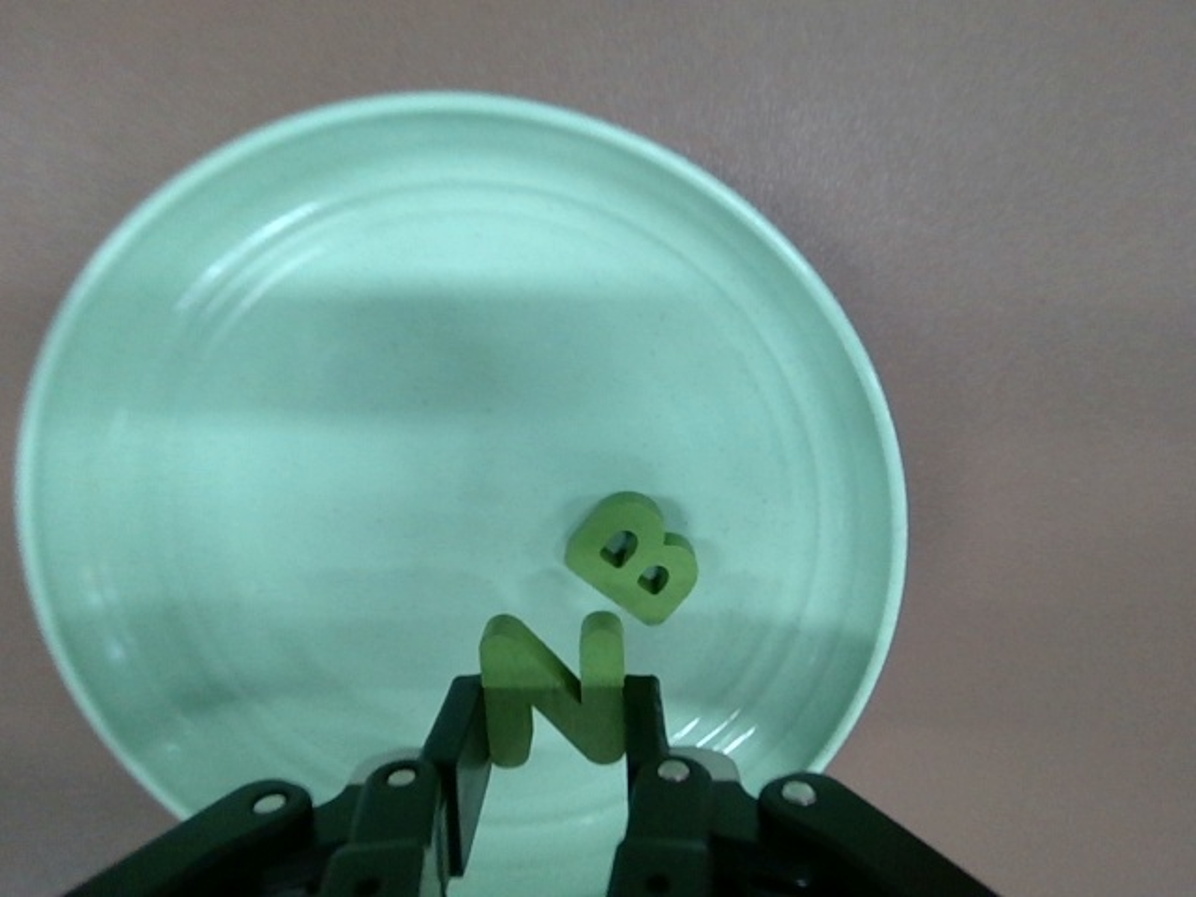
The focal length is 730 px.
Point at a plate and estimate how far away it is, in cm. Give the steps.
Location: (342, 387)
Endpoints: (20, 467), (892, 426)
Apparent size = √((892 − 20)² + (467 − 426)²) = 873 px
Physical size ≈ 18.7 cm
Distance from the camera = focal length × physical size ÷ apparent size = 730 × 18.7 ÷ 873 = 15.6 cm
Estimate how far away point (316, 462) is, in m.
0.177
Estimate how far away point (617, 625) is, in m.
0.152
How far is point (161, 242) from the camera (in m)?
0.147
